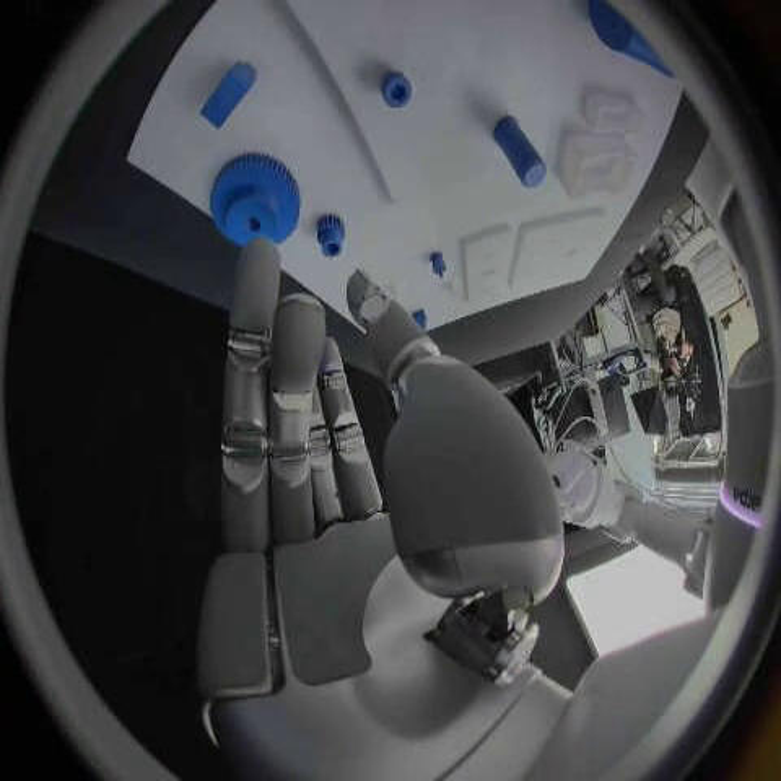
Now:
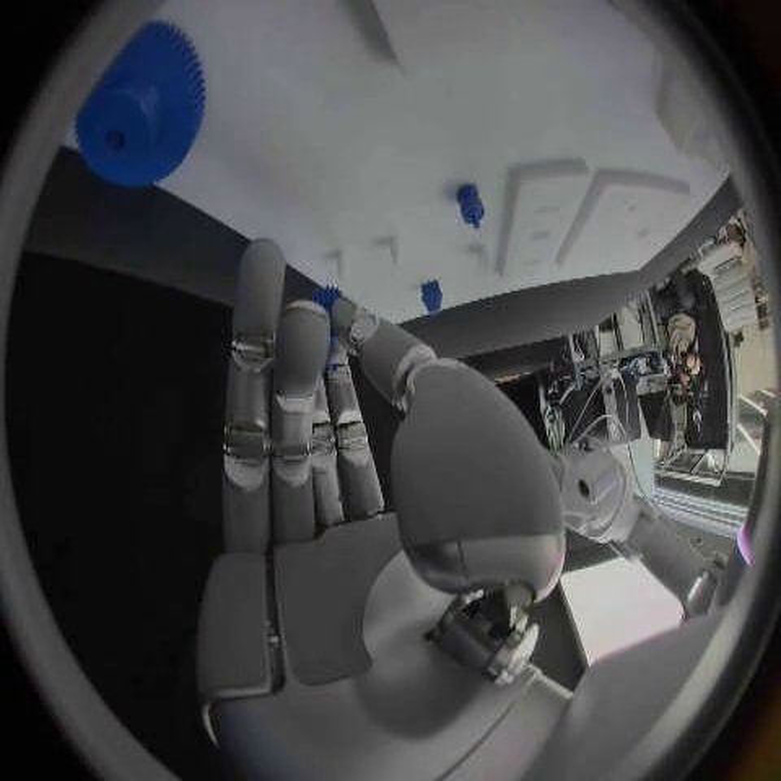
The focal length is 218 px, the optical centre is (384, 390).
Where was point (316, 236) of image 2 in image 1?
[344, 286]
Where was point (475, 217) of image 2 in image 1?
[441, 271]
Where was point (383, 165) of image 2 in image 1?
[386, 247]
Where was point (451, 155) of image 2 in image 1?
[424, 238]
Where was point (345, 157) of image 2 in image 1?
[367, 244]
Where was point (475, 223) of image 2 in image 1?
[441, 274]
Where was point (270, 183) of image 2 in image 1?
[323, 256]
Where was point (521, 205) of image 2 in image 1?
[470, 258]
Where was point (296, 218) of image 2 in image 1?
[334, 275]
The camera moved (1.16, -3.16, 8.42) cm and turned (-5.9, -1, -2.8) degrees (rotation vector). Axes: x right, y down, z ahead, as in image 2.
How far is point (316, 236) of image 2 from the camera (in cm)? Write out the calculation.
In image 1: (344, 286)
Lens distortion: too large to triangulate
Depth ≈ 12.9 cm
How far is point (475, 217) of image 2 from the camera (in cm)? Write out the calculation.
In image 1: (441, 271)
Lens distortion: too large to triangulate
Depth ≈ 10.5 cm
